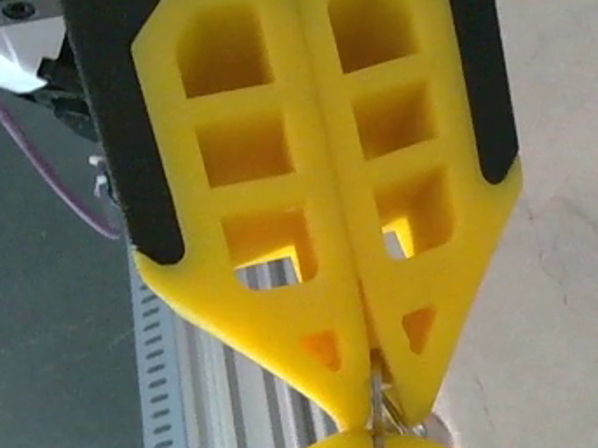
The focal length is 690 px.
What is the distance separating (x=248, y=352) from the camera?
0.087m

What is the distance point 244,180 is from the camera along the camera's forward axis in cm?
9.2

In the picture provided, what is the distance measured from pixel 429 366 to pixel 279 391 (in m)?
0.374

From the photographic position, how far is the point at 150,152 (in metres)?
0.082

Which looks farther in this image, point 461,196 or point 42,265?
point 42,265

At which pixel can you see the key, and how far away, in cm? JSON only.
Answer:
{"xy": [382, 398], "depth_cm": 9.1}

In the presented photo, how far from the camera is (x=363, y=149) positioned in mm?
92

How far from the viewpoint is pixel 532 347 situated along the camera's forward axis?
36.3 centimetres

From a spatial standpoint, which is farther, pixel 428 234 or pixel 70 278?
pixel 70 278

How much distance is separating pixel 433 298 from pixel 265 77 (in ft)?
0.117

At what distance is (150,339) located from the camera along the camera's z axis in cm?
53.1

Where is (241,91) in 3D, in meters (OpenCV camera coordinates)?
(-0.007, -0.016, 0.082)

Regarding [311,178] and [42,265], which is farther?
[42,265]

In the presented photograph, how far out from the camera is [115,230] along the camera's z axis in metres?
0.581

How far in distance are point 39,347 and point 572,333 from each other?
445 millimetres

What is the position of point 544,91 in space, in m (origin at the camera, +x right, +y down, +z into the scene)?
(0.146, -0.079, 0.393)

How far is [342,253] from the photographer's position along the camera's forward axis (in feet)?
0.285

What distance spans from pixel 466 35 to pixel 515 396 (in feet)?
1.031
